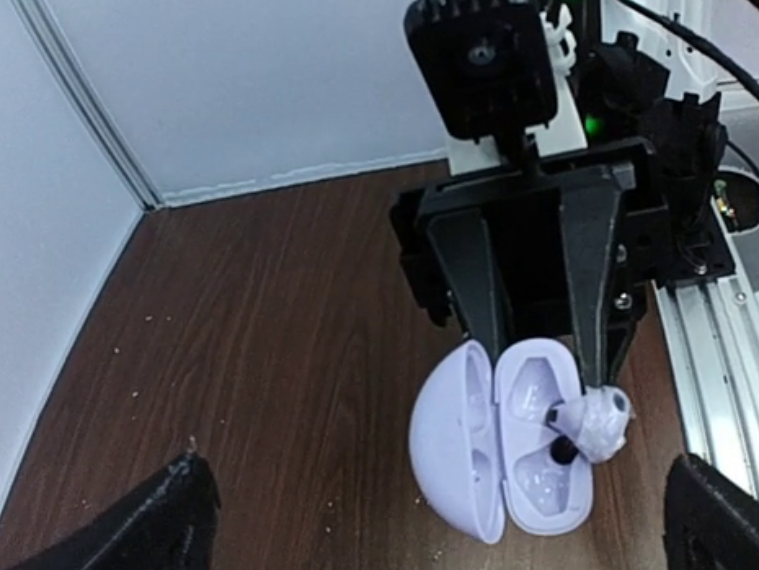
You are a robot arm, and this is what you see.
- How far past the fingertips, in the pointing direction, is the charging case seen at <479, 435>? Use a full sentence.
- Depth-wise, along the approach, the charging case seen at <479, 435> lies in front of the fingers by 20 mm.
